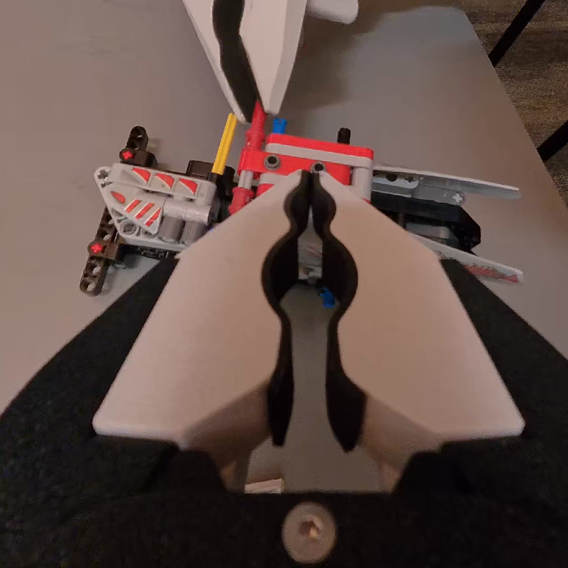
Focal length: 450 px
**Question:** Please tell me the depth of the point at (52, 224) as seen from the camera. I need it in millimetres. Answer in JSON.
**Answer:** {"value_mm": 228}

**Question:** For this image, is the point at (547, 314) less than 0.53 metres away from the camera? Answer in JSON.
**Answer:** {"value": true}

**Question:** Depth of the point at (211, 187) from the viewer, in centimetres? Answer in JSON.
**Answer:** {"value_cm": 16.6}

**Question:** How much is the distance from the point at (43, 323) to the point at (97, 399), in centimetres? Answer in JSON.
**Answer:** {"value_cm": 16.2}

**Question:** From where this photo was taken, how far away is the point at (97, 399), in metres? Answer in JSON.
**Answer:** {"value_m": 0.073}

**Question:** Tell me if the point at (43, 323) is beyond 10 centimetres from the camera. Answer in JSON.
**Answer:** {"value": true}

